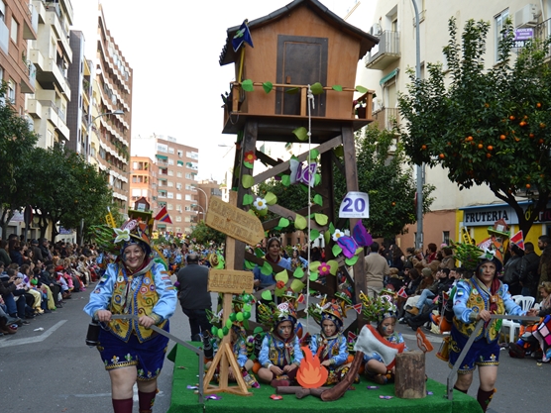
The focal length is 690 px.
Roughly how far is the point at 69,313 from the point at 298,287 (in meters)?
12.3

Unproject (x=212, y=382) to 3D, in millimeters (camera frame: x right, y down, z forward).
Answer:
(-613, 1720, 6729)

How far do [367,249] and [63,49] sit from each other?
3649cm

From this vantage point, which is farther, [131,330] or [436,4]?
[436,4]

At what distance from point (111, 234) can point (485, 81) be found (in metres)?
11.6

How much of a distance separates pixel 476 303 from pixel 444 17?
23163mm

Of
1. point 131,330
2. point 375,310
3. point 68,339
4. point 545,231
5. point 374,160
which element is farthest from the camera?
point 374,160

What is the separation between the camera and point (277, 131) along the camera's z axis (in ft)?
28.8

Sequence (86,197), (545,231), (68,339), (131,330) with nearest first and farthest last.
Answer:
(131,330) → (68,339) → (545,231) → (86,197)

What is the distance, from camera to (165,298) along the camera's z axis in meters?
5.98

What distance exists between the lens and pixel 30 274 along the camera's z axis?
17.8 meters

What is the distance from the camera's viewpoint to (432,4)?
28.8 metres

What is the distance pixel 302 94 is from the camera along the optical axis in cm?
821

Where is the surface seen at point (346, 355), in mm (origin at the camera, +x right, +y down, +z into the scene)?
(741, 1553, 7175)

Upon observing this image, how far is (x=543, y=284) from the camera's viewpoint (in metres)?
11.9

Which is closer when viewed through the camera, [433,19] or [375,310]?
[375,310]

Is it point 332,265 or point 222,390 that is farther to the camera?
point 332,265

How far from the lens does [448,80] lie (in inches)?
1039

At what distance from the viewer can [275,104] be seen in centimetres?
829

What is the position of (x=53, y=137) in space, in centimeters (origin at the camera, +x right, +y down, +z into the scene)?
(-1458, -455, 4552)

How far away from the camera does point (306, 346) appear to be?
7.24 meters

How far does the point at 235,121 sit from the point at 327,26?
5.50 ft

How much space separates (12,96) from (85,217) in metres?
7.14
